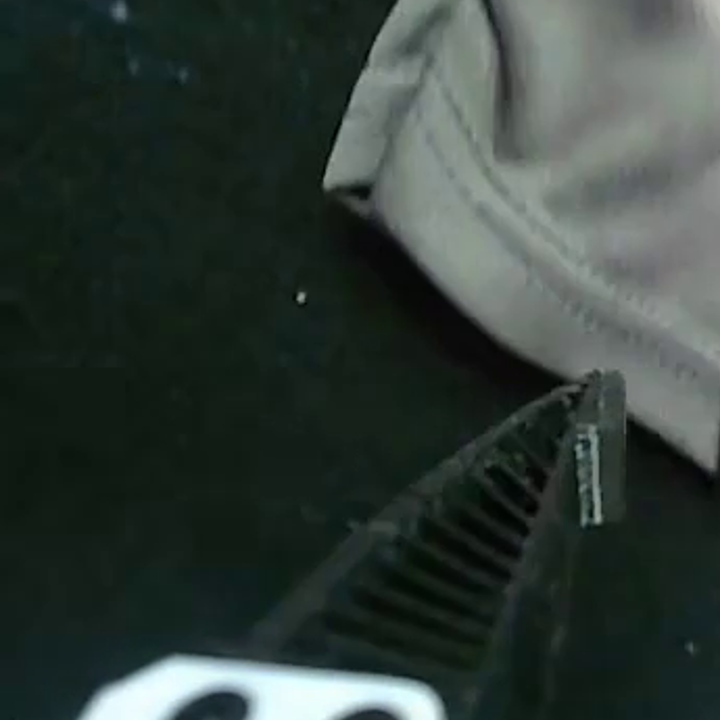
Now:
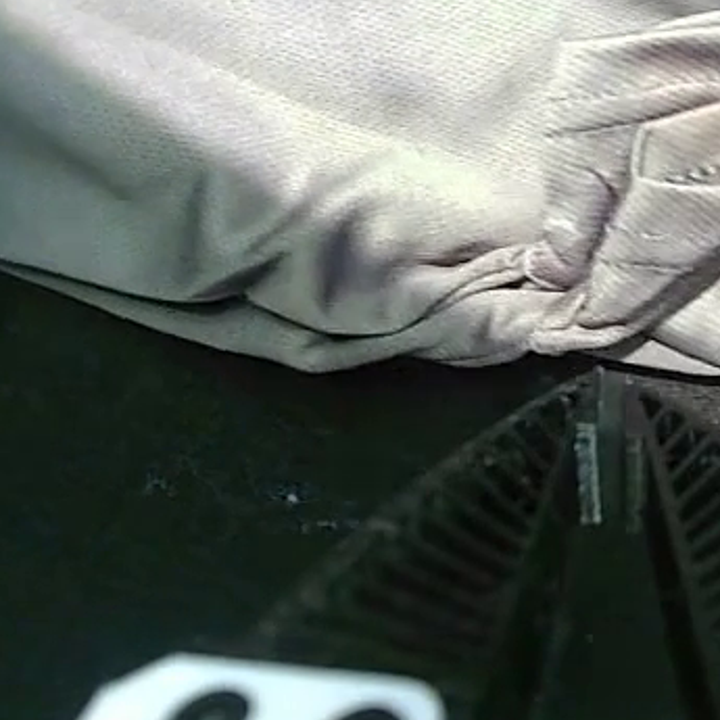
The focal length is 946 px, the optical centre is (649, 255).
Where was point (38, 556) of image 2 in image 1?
out of view
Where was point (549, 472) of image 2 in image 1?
on the gripper
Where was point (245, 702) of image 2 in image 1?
on the gripper
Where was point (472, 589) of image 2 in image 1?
on the gripper
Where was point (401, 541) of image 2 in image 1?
on the gripper
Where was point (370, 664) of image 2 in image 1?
on the gripper
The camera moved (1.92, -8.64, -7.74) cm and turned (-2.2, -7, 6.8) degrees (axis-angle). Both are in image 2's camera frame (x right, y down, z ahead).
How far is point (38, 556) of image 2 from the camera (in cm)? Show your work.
In image 1: out of view, so can't triangulate
Depth by eye ≈ 23.8 cm
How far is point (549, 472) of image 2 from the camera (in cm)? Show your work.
In image 1: it moves with the camera, so can't triangulate
Depth by eye ≈ 11.3 cm
